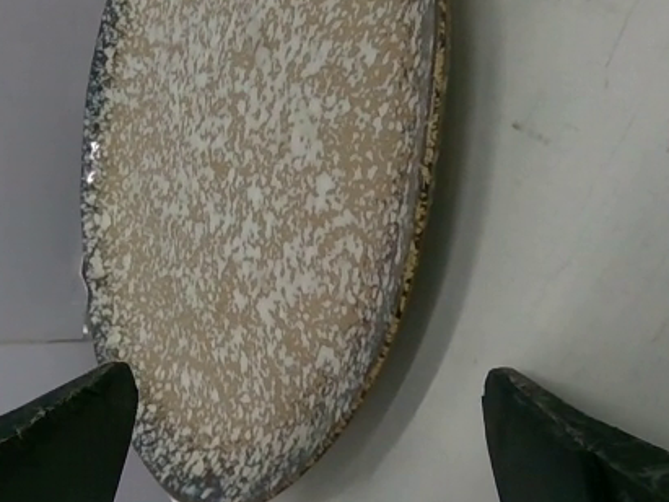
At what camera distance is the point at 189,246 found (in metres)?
0.28

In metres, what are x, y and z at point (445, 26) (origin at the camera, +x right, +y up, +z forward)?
(0.025, 0.049, 0.147)

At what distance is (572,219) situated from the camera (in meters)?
0.14

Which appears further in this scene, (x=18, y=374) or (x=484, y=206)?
(x=18, y=374)

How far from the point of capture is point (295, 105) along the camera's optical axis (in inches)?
8.56

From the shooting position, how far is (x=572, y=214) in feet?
0.45

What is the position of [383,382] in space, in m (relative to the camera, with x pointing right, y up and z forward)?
(0.014, -0.038, 0.183)

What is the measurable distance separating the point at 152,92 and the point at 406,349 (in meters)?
0.21

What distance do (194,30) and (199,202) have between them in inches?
3.07

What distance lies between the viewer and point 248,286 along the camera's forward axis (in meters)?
0.23

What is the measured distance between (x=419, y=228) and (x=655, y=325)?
5.3 centimetres

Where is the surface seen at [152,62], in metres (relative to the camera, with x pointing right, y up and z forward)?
(-0.090, 0.093, 0.325)

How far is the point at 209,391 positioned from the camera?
0.830 ft

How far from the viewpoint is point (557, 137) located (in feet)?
0.47

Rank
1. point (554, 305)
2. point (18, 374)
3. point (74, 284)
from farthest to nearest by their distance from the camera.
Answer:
point (74, 284) → point (18, 374) → point (554, 305)

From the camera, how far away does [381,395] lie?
0.598ft

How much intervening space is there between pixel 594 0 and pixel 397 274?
0.07 meters

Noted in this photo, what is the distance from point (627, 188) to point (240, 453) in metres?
0.16

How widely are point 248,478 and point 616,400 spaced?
12.7cm

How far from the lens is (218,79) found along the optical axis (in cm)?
26.7

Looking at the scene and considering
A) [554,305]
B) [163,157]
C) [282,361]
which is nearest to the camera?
[554,305]

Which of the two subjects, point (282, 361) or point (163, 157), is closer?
point (282, 361)
